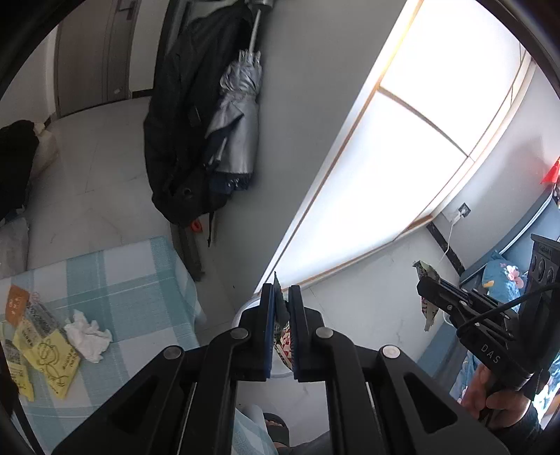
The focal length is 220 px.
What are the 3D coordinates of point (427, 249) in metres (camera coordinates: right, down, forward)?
(1.051, 0.073, 1.265)

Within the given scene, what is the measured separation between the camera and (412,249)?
46.63 inches

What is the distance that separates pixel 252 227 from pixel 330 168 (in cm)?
21.0

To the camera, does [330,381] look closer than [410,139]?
Yes

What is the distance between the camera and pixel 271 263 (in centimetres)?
38.9

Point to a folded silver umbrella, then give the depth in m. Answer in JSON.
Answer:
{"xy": [235, 130], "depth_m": 0.264}

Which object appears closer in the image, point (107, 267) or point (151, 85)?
point (107, 267)

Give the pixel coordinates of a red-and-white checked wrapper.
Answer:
(284, 345)

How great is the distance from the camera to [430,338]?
808mm

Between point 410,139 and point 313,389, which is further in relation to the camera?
point 313,389

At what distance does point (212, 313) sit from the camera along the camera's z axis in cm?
63.8

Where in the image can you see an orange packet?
[15, 305]

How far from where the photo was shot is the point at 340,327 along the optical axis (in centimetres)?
73.1

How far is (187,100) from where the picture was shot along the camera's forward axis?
0.24m

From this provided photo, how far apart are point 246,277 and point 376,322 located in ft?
2.03

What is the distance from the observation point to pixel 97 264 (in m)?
0.21

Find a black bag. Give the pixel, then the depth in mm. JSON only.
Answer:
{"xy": [175, 140], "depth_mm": 285}

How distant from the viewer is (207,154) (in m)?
0.29

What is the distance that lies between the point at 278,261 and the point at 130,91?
2266 mm

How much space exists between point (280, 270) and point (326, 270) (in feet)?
0.98

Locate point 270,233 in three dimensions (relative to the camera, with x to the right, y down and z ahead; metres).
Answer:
(-0.014, -0.009, 0.353)

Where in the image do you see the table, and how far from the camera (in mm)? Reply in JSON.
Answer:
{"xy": [140, 277], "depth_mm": 232}

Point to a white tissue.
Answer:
(88,337)
